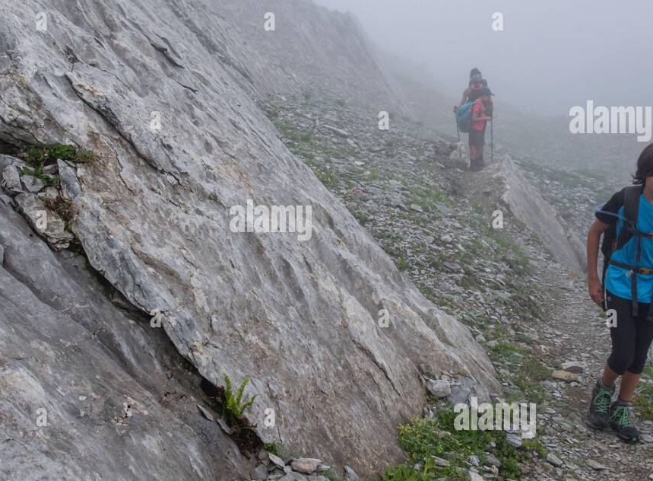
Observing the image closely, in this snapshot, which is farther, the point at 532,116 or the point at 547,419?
the point at 532,116

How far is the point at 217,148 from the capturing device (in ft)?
32.5

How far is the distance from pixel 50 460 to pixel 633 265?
7897 mm

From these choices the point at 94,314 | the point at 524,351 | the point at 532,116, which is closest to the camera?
the point at 94,314

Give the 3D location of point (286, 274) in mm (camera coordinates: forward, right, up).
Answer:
(8473, -670, -551)

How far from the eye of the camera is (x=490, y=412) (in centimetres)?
922

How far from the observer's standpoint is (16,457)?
3894 mm

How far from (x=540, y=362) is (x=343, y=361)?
5667 millimetres

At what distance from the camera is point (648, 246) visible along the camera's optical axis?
7.98 meters

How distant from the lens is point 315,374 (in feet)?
24.7

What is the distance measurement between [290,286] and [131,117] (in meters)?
3.66

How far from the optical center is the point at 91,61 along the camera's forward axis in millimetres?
8859

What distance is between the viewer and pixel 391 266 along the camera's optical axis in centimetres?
1200

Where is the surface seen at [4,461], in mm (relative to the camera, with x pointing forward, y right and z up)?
(3817, -2524, -1731)

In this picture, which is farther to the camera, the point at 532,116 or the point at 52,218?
the point at 532,116

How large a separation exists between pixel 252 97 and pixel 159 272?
20873mm

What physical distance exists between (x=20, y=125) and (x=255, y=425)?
503cm

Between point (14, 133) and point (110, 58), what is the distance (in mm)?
3362

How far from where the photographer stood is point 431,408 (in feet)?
29.3

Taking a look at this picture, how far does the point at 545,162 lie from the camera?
4226 cm

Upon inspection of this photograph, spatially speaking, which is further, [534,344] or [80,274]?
[534,344]

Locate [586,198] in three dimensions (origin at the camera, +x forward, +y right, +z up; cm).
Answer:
(2969, 1371, 221)

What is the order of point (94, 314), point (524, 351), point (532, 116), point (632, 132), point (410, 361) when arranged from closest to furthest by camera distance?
1. point (94, 314)
2. point (410, 361)
3. point (524, 351)
4. point (632, 132)
5. point (532, 116)
